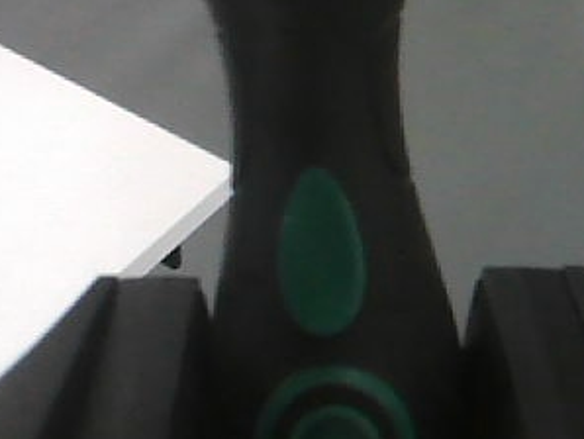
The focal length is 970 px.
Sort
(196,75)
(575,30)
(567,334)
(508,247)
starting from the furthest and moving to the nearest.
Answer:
(575,30) > (196,75) > (508,247) > (567,334)

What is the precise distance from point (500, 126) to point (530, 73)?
0.20m

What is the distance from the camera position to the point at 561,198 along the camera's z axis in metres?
1.70

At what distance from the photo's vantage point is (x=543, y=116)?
6.104 feet

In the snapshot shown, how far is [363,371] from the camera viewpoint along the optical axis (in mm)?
99

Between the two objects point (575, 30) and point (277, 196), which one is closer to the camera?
point (277, 196)

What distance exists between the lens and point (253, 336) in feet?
0.34

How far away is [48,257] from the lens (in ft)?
2.00

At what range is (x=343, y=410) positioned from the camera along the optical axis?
0.324ft

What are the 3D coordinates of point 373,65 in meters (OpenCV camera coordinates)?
(0.009, -0.016, 0.103)

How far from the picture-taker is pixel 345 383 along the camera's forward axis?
0.324 feet

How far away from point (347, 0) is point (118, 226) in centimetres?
54.5

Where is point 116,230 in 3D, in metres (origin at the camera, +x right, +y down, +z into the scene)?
(-0.111, 0.006, 0.629)

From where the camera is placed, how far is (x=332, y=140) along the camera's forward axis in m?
0.10

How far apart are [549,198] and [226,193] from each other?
1147mm

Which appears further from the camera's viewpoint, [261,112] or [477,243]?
[477,243]

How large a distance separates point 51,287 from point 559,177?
131.3 centimetres

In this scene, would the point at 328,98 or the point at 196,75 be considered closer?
the point at 328,98

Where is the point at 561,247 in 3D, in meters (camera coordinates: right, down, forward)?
(0.450, 0.048, 1.620)

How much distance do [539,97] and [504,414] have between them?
6.217 ft

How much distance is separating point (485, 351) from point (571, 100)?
1895mm

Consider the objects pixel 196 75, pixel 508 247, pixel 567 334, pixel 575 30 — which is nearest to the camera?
pixel 567 334

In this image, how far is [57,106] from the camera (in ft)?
2.34
